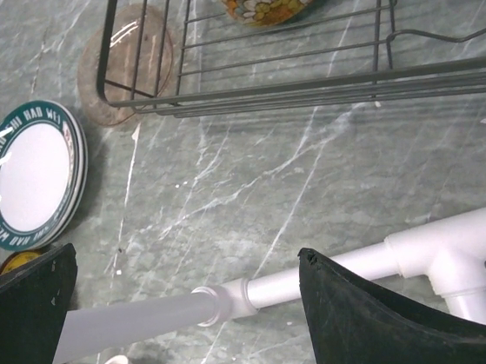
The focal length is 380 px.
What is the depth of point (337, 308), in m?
0.105
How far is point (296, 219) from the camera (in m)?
0.338
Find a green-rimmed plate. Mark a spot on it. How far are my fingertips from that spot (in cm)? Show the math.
Where the fingertips would meet: at (185, 254), depth ~ 14.9 cm
Green-rimmed plate: at (30, 182), depth ~ 51.1 cm
Ahead = object depth - fingertip depth = 51.1 - 14.9 = 36.2 cm
Right of the fingertips ~ -22.4 cm
Down from the fingertips ~ -5.2 cm
Straight-line distance = sqrt(ahead**2 + right**2 + down**2) = sqrt(36.2**2 + (-22.4)**2 + (-5.2)**2) = 42.9 cm
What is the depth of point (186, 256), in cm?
39.0
